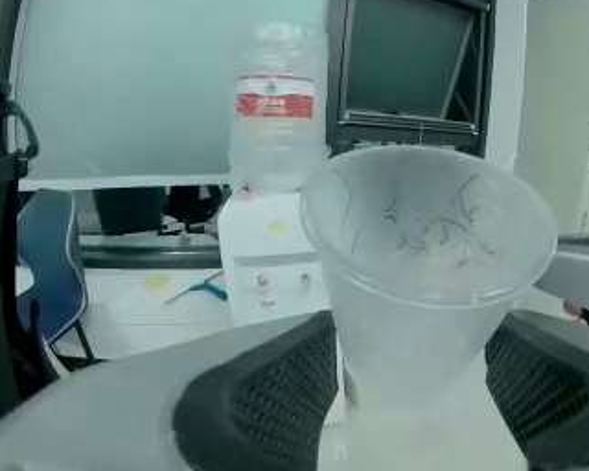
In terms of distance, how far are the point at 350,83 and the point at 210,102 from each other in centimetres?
69.3

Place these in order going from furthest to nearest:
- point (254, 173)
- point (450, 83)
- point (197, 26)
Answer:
point (450, 83) > point (197, 26) > point (254, 173)

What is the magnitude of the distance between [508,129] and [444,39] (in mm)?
685

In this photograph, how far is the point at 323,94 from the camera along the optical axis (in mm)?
689

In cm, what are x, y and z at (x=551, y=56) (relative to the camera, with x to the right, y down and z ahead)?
(107.9, -78.9, 69.1)

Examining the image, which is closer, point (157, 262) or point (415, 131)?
point (415, 131)

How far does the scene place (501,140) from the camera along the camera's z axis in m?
1.128

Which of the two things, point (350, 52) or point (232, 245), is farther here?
point (350, 52)

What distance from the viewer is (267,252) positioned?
737 millimetres

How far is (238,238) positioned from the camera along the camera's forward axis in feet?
2.362

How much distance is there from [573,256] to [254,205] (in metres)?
0.696

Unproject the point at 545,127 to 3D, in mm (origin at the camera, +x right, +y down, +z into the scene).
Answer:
(1095, -461, 826)

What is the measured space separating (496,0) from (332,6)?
100.7 centimetres

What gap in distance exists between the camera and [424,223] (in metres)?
0.090

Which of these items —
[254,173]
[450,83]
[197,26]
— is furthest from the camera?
[450,83]

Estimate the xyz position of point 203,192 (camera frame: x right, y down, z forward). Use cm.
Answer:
(-73.9, -32.6, 234.6)

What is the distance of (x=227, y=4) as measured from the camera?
3.528 feet

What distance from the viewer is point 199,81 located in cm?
121.2

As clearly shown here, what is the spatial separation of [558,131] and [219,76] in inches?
61.94

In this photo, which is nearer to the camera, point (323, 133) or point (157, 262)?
point (323, 133)

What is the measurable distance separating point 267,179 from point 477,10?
60.36 inches

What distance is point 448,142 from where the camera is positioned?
1291mm

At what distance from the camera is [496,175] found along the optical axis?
0.227 ft
